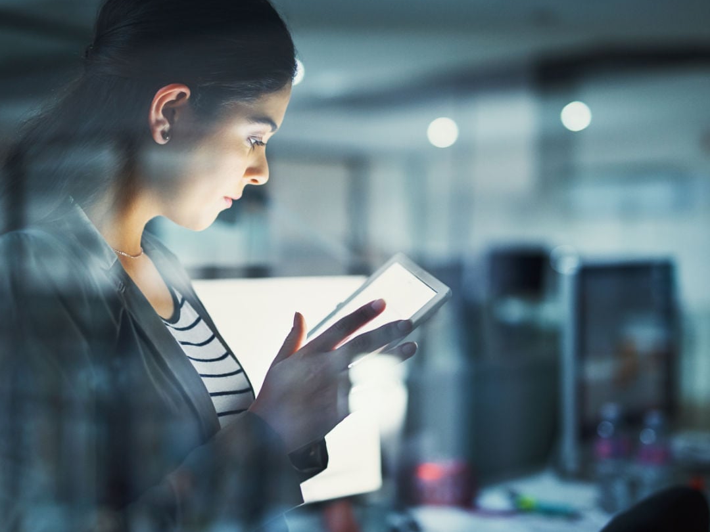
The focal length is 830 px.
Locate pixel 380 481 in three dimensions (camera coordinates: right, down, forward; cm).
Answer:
(4, 31, 122)

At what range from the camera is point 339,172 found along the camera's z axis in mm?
6718

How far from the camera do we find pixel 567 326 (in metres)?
1.95

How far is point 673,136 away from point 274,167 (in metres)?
4.90

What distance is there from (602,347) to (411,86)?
11.7 feet

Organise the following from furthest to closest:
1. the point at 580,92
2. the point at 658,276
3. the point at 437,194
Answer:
the point at 437,194 → the point at 580,92 → the point at 658,276

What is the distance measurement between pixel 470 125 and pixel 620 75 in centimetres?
129

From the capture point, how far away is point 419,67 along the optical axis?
15.3ft

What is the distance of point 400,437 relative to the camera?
1.53 m

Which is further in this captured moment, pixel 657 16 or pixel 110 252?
pixel 657 16

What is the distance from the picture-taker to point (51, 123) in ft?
2.42

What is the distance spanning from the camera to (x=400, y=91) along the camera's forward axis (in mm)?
5395

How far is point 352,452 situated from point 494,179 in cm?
503

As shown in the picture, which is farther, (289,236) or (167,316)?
(289,236)

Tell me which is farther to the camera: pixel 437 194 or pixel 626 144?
pixel 437 194

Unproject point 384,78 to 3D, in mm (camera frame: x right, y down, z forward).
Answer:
(176, -1132, 4988)

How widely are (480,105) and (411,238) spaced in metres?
1.64

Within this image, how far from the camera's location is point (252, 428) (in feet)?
2.12

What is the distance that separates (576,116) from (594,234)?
89 centimetres

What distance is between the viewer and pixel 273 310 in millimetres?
818

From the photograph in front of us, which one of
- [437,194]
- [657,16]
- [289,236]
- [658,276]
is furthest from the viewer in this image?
[437,194]

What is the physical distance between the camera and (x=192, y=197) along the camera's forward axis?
0.72 m

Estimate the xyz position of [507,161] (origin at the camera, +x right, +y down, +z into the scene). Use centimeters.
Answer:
(105, -72, 570)
